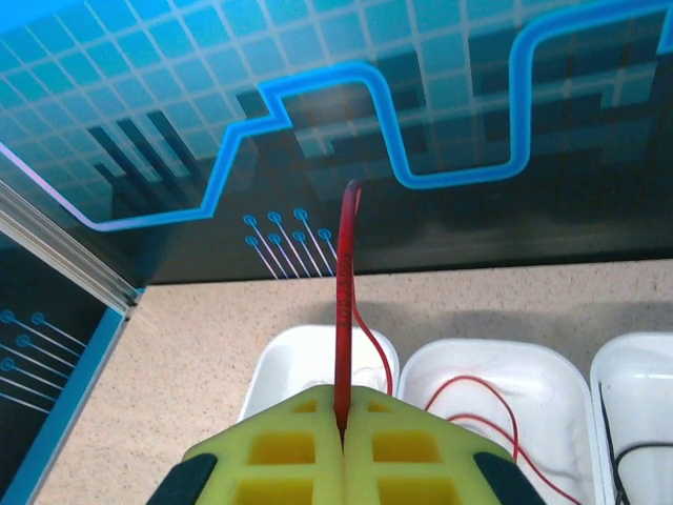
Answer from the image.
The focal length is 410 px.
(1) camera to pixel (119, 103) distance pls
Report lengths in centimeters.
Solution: 42.3 cm
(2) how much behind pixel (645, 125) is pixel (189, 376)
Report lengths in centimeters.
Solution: 22.0 cm
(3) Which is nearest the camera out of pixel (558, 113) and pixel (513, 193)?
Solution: pixel (558, 113)
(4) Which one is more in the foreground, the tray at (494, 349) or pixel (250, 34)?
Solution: pixel (250, 34)
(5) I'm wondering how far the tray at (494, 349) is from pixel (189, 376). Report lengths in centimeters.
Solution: 40.5 cm
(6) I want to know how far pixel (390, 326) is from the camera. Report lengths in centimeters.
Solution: 51.7 cm
